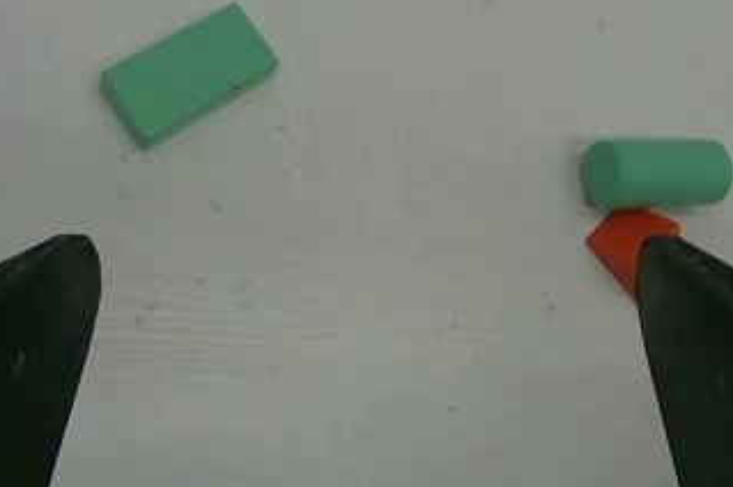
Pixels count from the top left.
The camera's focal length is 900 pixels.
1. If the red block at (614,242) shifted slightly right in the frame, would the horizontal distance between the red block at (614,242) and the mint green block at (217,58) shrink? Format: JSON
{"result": "no"}
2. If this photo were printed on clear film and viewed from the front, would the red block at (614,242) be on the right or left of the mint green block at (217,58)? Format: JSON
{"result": "right"}
